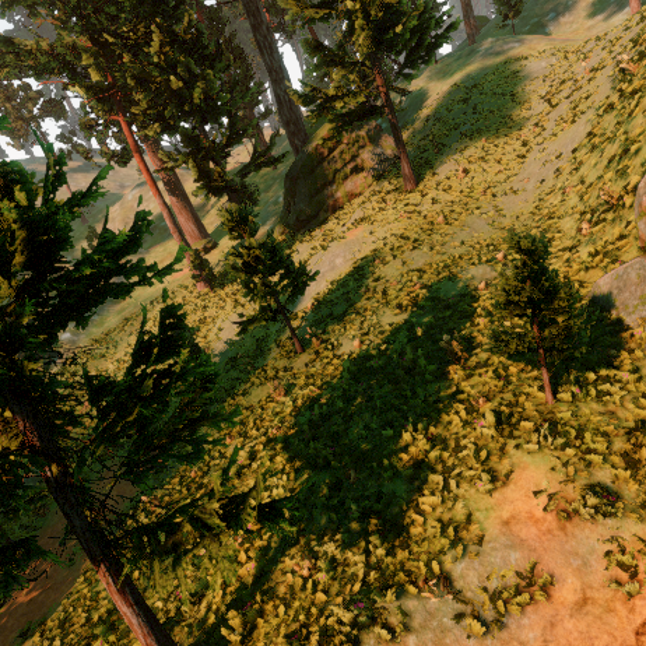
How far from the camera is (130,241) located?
6712mm

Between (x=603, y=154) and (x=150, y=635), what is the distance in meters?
17.8

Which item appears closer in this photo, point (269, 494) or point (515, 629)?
point (515, 629)

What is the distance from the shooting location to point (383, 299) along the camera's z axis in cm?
1695

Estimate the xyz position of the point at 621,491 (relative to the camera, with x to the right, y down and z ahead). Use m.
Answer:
(5.05, 2.84, 7.10)

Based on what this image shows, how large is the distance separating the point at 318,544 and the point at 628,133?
48.4 ft

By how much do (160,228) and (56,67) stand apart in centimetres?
2489

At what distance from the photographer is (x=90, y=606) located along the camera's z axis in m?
13.1

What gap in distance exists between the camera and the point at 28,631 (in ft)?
48.3

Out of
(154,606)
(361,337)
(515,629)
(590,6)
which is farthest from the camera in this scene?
(590,6)

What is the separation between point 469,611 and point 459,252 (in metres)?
13.6

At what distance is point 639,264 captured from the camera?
384 inches

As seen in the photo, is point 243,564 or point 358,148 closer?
point 243,564

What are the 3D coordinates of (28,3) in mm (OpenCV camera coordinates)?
(-23849, -26213, 39123)

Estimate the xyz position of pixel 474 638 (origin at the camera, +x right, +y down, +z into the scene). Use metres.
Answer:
(2.36, 4.85, 6.71)

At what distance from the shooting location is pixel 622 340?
955 cm

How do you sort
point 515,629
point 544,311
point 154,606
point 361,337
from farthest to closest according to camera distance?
1. point 361,337
2. point 154,606
3. point 544,311
4. point 515,629

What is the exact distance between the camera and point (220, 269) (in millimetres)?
38749

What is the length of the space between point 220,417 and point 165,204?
28.9 m

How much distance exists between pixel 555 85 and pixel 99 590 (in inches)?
1256

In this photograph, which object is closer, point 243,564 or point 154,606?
point 243,564

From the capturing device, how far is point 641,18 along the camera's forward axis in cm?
2029

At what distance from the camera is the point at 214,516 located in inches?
248
